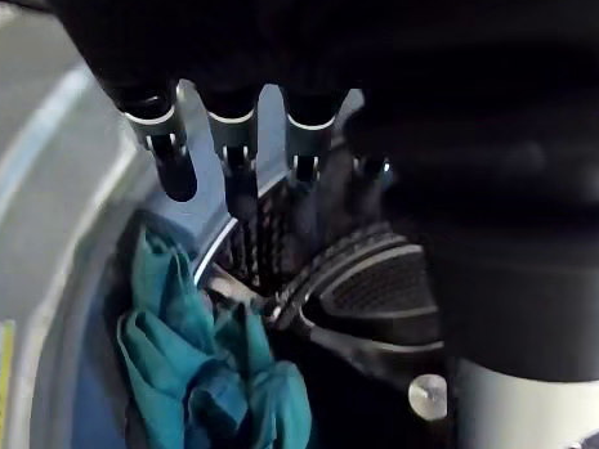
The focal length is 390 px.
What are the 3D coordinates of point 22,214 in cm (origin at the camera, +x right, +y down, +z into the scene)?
(-12.4, -0.4, 18.3)

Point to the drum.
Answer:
(375, 286)

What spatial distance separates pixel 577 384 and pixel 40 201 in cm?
20.9

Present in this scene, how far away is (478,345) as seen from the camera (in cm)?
6.7

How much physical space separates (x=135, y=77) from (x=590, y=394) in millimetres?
107

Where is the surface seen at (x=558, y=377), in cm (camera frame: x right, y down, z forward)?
(4.3, 2.5, 6.0)

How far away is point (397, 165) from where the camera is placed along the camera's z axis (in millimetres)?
65

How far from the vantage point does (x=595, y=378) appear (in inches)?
2.29

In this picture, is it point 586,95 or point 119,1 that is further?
point 119,1

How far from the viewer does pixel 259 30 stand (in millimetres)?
70

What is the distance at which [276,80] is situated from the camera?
0.266 feet

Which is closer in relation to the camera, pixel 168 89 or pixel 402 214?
pixel 402 214

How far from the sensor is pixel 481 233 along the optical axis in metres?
0.057

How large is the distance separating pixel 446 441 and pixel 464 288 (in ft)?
0.558

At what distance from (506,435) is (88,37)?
0.110m

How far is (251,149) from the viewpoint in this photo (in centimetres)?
15.4

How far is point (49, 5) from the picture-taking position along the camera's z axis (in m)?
0.078

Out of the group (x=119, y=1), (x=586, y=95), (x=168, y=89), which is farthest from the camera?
(x=168, y=89)
